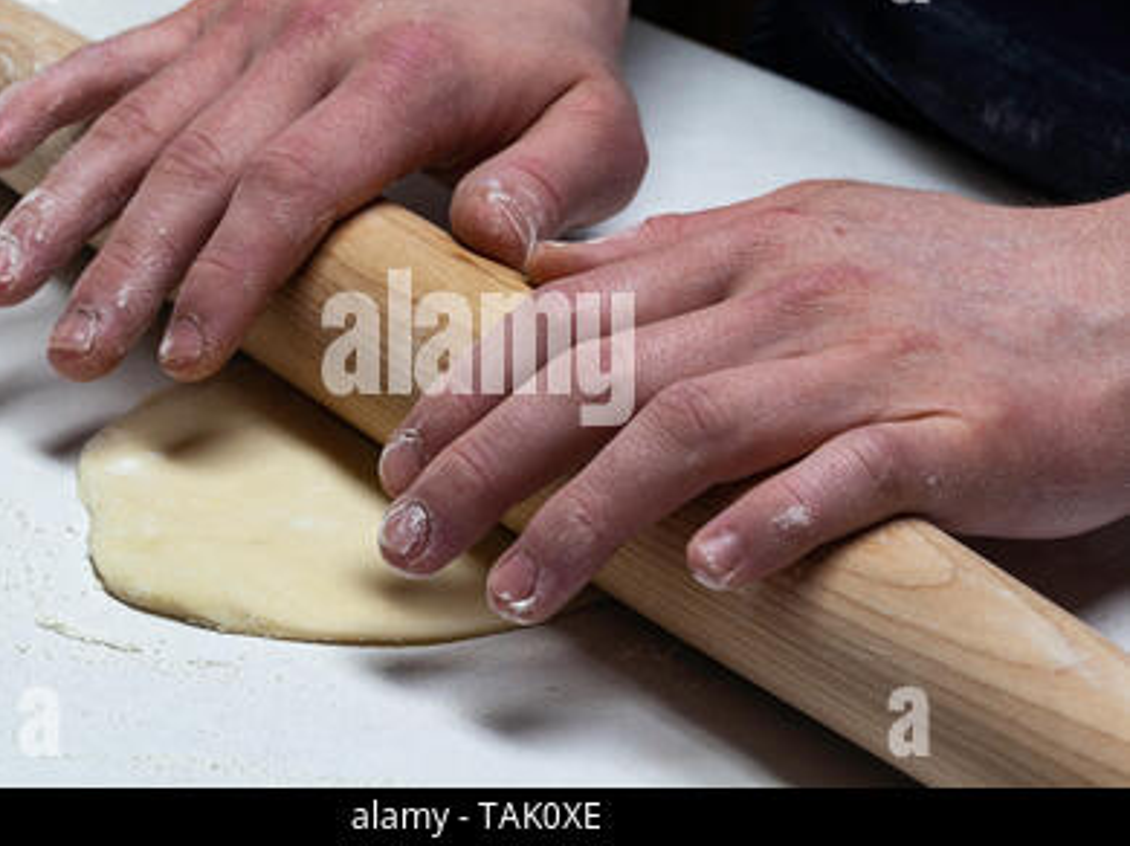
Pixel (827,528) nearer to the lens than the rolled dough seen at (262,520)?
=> yes
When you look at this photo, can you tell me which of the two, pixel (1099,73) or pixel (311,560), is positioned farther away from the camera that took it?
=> pixel (1099,73)
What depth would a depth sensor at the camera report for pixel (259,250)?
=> 0.555m
